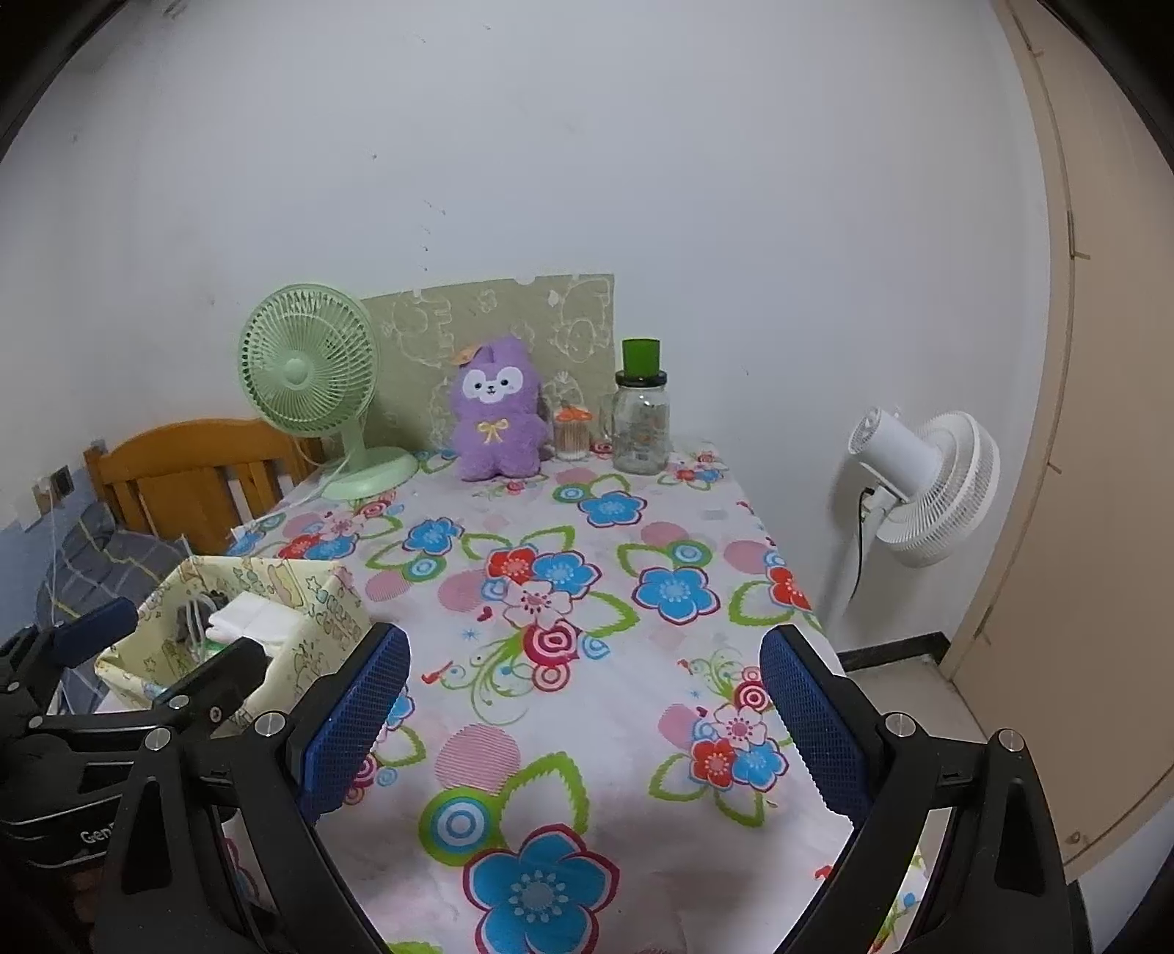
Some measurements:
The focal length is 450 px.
In the horizontal range covered by the white fan and the purple plush toy, is the purple plush toy at the right or left end? Answer in JSON.
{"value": "left"}
Splitting the picture with one vertical line so the white fan and the purple plush toy land on different sides, which side gets the purple plush toy: right or left? Answer in JSON.
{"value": "left"}
